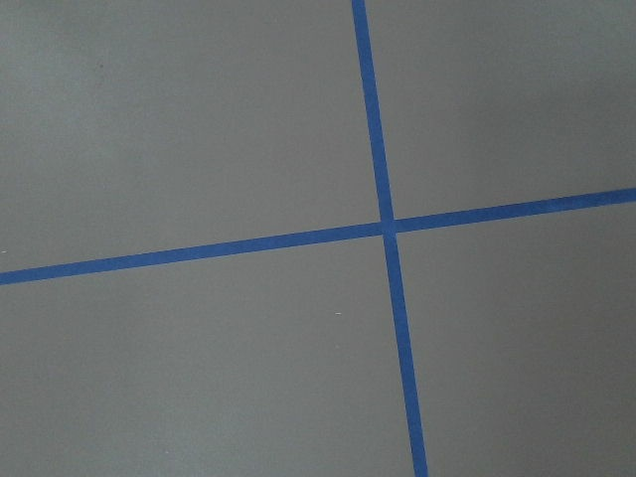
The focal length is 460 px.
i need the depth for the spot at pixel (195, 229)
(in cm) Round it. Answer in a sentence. In this image, the depth of the spot at pixel (195, 229) is roughly 36 cm.
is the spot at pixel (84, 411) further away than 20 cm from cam Yes.
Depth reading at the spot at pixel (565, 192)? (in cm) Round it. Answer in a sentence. The distance from the camera to the spot at pixel (565, 192) is 34 cm.
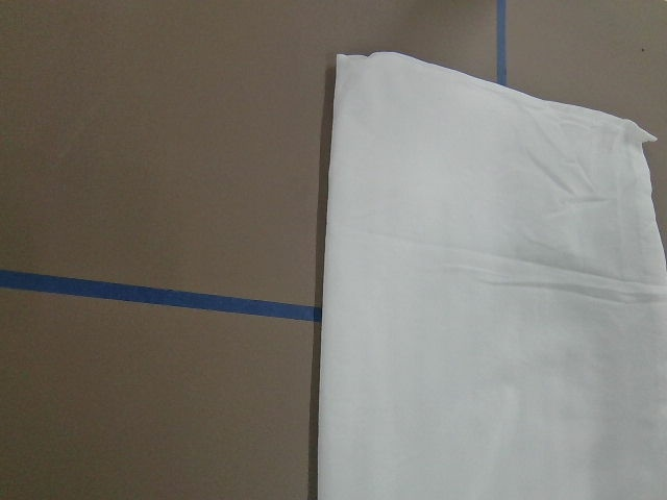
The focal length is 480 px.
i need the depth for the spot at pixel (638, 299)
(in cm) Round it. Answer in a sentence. In this image, the depth of the spot at pixel (638, 299) is roughly 44 cm.
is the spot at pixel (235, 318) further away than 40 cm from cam No.
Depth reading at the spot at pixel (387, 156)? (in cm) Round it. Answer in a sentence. The distance from the camera to the spot at pixel (387, 156) is 38 cm.
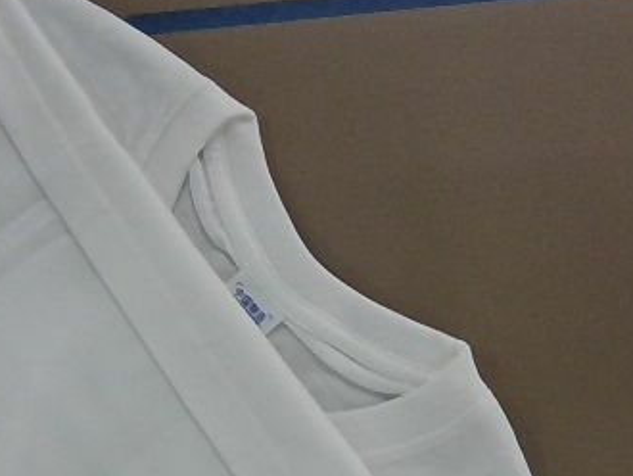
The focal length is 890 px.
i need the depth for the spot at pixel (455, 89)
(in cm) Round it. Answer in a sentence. In this image, the depth of the spot at pixel (455, 89) is roughly 41 cm.
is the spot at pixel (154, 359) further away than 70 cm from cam No.
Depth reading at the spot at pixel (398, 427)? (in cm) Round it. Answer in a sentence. The distance from the camera to the spot at pixel (398, 427) is 39 cm.
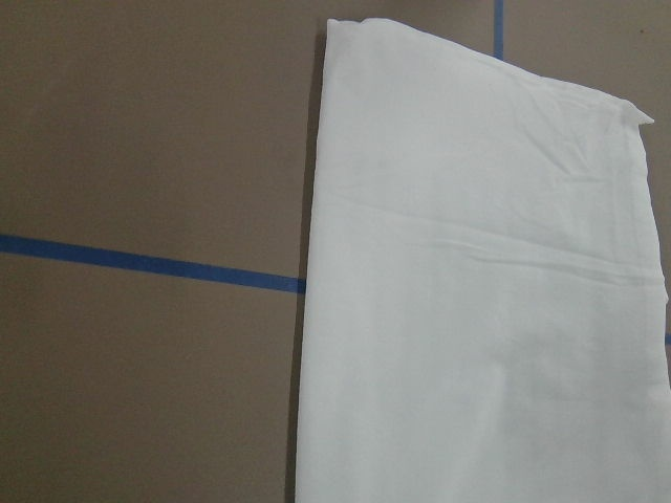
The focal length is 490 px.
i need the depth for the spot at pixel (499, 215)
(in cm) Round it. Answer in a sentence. In this image, the depth of the spot at pixel (499, 215) is roughly 39 cm.
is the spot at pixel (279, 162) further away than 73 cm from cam No.
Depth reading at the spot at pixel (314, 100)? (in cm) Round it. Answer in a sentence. The distance from the camera to the spot at pixel (314, 100) is 35 cm.
